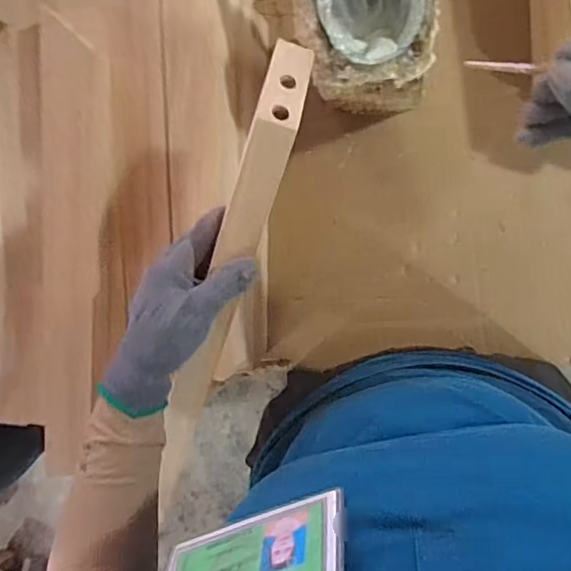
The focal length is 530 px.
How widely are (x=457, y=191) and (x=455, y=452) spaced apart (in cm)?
37.8

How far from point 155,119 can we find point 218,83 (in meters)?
0.070

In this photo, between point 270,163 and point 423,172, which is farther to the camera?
point 423,172

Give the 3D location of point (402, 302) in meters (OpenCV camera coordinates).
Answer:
(0.140, 0.019, 0.620)

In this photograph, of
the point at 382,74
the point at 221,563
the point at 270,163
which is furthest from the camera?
the point at 382,74

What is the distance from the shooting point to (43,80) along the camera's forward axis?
0.528 metres

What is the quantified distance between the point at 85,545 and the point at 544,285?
507 mm

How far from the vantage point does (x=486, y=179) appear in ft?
1.909

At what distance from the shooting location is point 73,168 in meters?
0.528

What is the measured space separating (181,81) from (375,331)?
1.130 feet

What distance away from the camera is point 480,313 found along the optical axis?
0.600 m

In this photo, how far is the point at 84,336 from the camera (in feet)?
1.769

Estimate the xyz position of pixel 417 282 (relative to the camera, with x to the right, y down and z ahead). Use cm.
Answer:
(15.7, -0.5, 61.6)

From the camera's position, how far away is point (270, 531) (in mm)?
276

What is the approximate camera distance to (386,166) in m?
0.612

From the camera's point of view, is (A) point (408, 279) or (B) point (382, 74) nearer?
(B) point (382, 74)

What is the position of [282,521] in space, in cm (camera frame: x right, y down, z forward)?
(0.0, 11.9, 27.8)

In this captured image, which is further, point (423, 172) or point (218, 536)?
point (423, 172)

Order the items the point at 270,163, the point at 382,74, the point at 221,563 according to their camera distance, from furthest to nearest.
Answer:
the point at 382,74 > the point at 270,163 > the point at 221,563

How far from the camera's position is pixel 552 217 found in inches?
22.28

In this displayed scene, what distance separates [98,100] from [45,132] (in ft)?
0.192

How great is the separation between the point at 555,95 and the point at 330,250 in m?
0.358

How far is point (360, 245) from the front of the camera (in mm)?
627
